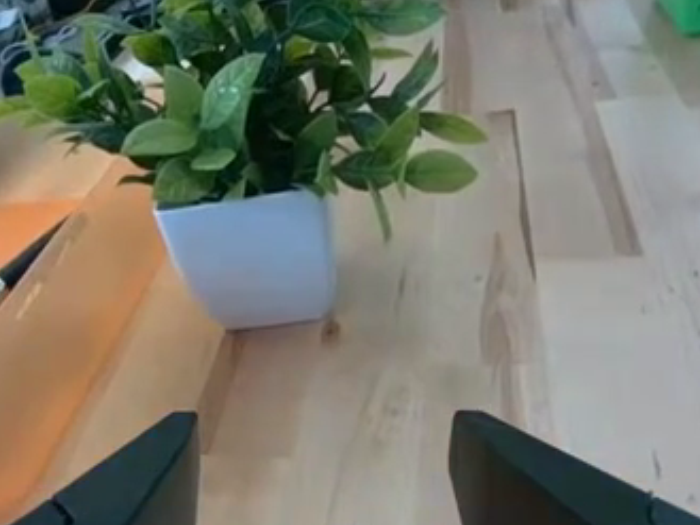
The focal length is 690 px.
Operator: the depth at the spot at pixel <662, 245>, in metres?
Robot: 0.31 metres
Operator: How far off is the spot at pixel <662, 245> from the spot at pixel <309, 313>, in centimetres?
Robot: 15 centimetres
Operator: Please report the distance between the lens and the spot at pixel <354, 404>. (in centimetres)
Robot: 25 centimetres
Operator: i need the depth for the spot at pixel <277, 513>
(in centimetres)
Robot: 22 centimetres
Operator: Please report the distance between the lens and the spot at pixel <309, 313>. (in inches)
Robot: 12 inches
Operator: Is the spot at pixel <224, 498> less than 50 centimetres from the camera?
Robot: Yes
